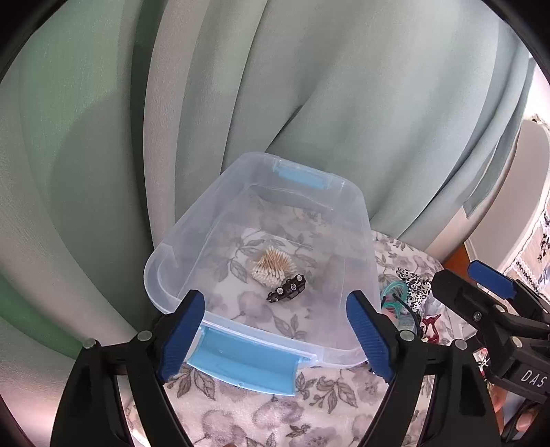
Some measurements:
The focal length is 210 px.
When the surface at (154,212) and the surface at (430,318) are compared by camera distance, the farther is the surface at (430,318).
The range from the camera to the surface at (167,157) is 20.4 centimeters.
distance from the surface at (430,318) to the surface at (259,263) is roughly 34.2 centimeters
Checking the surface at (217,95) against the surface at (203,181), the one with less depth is the surface at (217,95).
